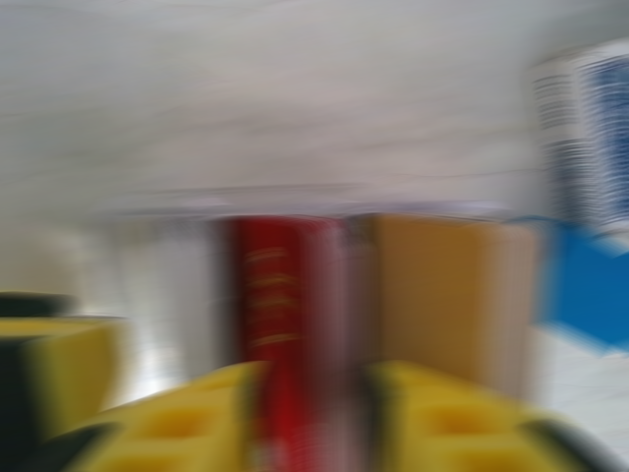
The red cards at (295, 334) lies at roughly 9.3 centimetres from the camera.
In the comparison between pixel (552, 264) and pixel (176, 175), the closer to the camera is pixel (552, 264).
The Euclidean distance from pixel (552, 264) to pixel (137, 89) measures 15.5 centimetres.
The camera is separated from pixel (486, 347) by 7.4 centimetres.
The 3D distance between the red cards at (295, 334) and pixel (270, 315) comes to 1.1 centimetres.
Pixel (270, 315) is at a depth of 10.1 centimetres.
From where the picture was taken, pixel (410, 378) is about 8.0 centimetres away.
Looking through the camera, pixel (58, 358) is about 7.8 centimetres away.
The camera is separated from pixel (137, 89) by 13.9 centimetres.
